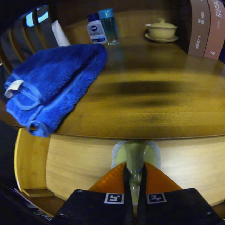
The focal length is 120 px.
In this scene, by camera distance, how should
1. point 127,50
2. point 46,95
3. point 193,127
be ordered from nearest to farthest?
point 193,127 → point 46,95 → point 127,50

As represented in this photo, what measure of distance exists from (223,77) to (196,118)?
0.400ft

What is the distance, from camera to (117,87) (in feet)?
0.514

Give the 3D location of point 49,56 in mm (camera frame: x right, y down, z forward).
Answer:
(-120, -114, 162)

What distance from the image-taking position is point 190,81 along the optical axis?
0.427 feet

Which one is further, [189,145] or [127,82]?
[189,145]

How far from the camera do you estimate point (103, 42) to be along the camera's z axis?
282 millimetres

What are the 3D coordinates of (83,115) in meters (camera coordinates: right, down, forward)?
(-0.037, 0.004, 0.143)

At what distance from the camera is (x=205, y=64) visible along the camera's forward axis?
5.61 inches

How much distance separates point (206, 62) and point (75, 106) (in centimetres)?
25.0

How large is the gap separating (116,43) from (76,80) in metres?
0.199

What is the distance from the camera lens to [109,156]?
0.720 ft

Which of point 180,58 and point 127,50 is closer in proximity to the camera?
point 180,58

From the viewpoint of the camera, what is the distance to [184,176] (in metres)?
0.152

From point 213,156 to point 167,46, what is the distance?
298 mm

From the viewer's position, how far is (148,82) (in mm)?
147

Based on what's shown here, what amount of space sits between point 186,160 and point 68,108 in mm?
229

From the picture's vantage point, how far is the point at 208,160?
0.497 feet

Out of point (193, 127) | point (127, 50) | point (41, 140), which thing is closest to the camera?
point (193, 127)

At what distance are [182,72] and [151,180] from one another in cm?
17.0

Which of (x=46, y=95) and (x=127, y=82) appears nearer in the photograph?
(x=46, y=95)

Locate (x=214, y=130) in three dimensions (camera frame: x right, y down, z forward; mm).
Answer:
(104, 21, 84)

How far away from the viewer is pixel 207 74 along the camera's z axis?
0.422 ft
